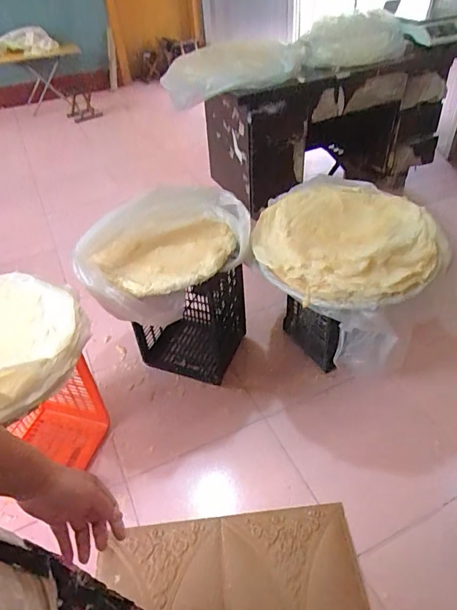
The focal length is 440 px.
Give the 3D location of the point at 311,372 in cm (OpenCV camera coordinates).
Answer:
(35.7, 29.1, 187.9)

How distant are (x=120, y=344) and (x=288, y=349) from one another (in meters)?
0.710

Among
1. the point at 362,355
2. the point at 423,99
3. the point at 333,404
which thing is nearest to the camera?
the point at 362,355

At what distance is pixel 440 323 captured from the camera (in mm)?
1791

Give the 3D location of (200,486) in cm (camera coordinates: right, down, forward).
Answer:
(-9.1, 57.8, 139.5)

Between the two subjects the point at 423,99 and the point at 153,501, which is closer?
the point at 153,501

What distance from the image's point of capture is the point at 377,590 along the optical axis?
49.24 inches

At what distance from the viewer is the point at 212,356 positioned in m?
1.787

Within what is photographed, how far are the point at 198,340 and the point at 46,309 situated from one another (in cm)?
79.5

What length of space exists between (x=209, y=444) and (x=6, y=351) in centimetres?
80.7

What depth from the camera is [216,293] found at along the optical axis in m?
1.717

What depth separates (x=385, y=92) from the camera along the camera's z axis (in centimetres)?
208.8

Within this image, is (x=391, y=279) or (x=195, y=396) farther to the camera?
(x=195, y=396)

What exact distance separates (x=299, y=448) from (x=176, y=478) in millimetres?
480

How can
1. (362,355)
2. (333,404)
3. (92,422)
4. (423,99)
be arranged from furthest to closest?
(423,99)
(333,404)
(362,355)
(92,422)

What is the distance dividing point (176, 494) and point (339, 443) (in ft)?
2.720

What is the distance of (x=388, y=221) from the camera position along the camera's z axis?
1324mm

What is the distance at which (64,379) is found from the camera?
100.4 cm

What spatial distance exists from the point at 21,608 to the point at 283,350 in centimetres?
152.3

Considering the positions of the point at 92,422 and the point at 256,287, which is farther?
the point at 256,287

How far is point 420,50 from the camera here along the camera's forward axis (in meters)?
1.821

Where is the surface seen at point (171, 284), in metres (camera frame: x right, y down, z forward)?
(-0.166, -0.058, 1.257)

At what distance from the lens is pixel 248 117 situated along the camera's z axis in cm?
192.2
